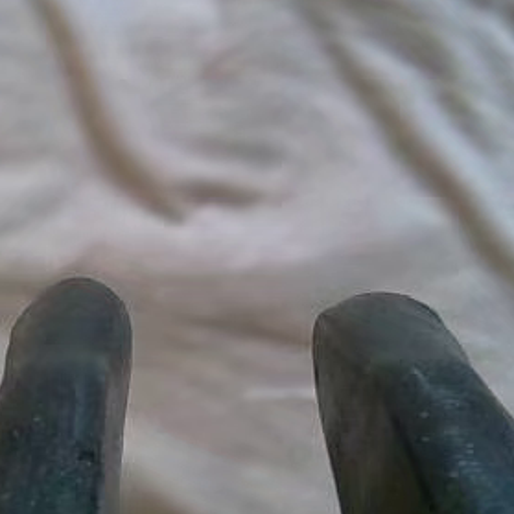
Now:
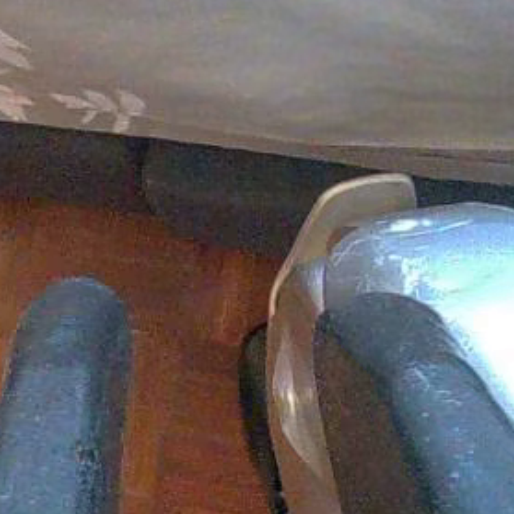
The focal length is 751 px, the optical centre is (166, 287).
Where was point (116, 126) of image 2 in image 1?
out of view
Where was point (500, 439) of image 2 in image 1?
on the gripper
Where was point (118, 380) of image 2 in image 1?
on the gripper
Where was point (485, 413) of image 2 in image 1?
on the gripper
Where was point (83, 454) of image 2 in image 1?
on the gripper
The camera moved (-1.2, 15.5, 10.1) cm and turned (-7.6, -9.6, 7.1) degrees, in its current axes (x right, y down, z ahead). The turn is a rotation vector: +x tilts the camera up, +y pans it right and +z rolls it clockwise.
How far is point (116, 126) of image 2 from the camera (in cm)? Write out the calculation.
In image 1: out of view, so can't triangulate
Depth by eye ~ 30.0 cm
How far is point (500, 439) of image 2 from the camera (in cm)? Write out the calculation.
In image 1: it moves with the camera, so can't triangulate
Depth by eye ~ 6.6 cm
